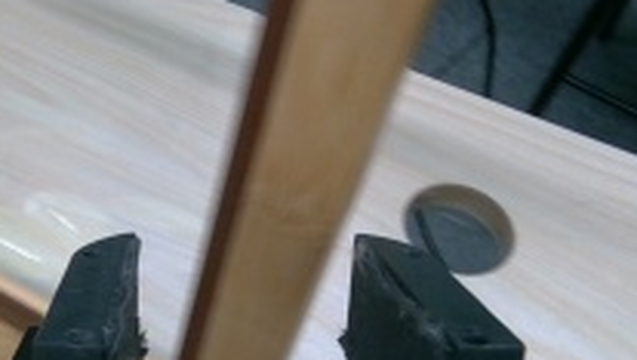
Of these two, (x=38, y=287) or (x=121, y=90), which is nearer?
(x=38, y=287)

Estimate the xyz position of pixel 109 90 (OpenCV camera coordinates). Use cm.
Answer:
(-11.0, -4.8, 34.4)

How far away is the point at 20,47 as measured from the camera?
0.355 meters

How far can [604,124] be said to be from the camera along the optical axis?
125.9 cm

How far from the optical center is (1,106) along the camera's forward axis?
32.8cm

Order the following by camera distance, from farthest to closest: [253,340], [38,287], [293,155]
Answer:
[38,287] → [253,340] → [293,155]

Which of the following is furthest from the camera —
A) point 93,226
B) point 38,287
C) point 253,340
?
point 93,226

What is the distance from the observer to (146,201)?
0.306m

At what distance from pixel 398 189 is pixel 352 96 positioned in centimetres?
22.5

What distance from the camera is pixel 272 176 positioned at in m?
0.120

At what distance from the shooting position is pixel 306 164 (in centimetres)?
11.7

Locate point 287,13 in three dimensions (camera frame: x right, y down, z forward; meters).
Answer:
(-0.005, -0.025, 0.107)

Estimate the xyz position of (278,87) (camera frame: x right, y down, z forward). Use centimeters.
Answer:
(-0.7, -1.5, 11.2)

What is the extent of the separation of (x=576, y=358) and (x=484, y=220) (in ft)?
0.244

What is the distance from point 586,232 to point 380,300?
268 millimetres

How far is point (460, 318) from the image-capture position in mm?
79

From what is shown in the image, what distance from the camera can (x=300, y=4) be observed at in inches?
4.15

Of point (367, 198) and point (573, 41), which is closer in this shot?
point (367, 198)

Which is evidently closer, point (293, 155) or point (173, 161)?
point (293, 155)

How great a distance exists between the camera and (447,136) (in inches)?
14.07

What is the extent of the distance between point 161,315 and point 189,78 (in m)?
0.140

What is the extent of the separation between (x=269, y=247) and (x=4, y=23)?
30.8 cm

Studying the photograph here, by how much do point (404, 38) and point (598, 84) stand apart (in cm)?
133.2
